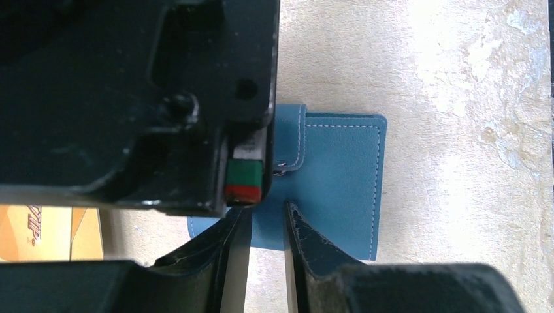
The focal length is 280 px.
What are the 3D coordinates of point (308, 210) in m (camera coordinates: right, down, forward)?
(0.014, 0.027, 0.146)

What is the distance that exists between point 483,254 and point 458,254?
0.041ft

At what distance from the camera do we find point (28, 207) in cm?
17.5

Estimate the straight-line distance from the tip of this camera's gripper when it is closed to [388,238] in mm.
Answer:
71

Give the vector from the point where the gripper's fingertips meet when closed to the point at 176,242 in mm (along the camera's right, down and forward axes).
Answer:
(-61, 31, 35)

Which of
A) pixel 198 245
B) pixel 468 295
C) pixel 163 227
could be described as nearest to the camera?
pixel 468 295

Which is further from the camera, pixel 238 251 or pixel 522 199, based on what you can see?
pixel 522 199

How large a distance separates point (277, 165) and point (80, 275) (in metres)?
0.11

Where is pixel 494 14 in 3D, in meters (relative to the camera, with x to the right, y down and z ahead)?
(0.100, -0.068, 0.130)

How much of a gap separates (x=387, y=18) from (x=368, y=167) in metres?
0.07

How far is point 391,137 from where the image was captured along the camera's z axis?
14.7cm

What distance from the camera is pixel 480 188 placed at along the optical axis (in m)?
0.14

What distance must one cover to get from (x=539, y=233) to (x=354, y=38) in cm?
13.7

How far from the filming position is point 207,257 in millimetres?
75

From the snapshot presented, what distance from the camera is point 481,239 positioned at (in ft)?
0.48

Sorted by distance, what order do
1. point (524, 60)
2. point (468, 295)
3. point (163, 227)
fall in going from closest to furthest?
1. point (468, 295)
2. point (524, 60)
3. point (163, 227)

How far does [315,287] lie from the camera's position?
4.0 centimetres

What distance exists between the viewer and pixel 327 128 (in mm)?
138

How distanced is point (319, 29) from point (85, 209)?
172 millimetres

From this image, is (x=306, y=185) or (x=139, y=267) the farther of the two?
(x=306, y=185)

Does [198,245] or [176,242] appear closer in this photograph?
[198,245]

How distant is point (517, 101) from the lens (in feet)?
0.44

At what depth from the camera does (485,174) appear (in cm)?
14.1

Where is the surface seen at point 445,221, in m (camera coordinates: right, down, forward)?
(0.088, 0.033, 0.149)

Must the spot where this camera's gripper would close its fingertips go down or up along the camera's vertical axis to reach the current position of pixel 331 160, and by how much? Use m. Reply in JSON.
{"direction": "up", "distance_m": 0.023}

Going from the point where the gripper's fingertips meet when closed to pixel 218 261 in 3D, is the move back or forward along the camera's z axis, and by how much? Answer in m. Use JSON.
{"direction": "back", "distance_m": 0.075}

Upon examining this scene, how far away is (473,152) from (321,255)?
11.2 cm
